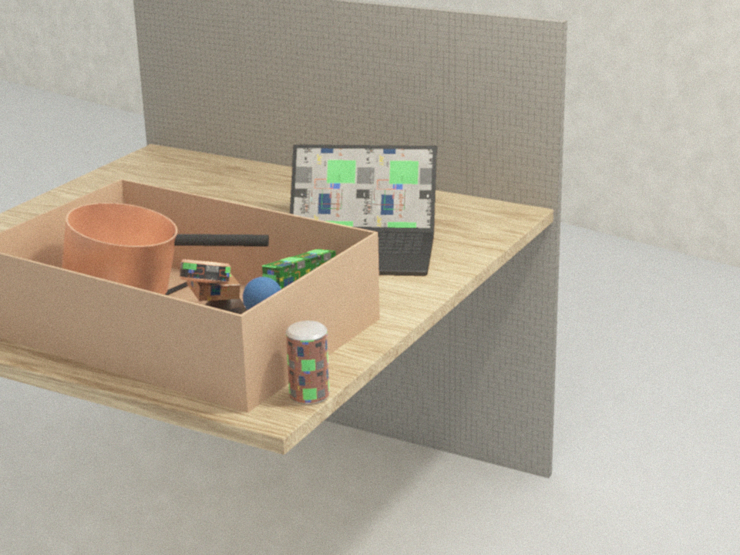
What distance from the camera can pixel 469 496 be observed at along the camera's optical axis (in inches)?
125.28

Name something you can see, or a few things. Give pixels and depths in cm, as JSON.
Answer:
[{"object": "laptop", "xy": [372, 196], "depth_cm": 286.6}, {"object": "can", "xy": [307, 362], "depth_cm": 216.4}]

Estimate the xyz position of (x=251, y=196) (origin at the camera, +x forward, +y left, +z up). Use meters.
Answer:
(3.098, 0.268, 0.183)

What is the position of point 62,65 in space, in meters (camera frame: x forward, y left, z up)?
(6.349, 1.427, 0.987)

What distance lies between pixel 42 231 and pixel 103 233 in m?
0.113

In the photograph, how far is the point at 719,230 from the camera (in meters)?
4.371

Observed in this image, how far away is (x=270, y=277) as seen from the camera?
2.313 m

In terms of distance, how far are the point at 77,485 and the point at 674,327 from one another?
69.85 inches

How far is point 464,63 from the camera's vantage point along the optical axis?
295.5 centimetres

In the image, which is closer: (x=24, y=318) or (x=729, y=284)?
(x=24, y=318)

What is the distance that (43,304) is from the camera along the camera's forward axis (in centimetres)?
235.6

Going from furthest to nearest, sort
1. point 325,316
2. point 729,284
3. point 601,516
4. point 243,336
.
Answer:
point 729,284, point 601,516, point 325,316, point 243,336

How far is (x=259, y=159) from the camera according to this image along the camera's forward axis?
3.322 meters

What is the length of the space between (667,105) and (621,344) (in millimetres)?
901

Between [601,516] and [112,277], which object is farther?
[601,516]

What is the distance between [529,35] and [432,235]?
18.41 inches

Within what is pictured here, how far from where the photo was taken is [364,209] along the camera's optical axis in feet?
9.393

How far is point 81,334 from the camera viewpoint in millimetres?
2331
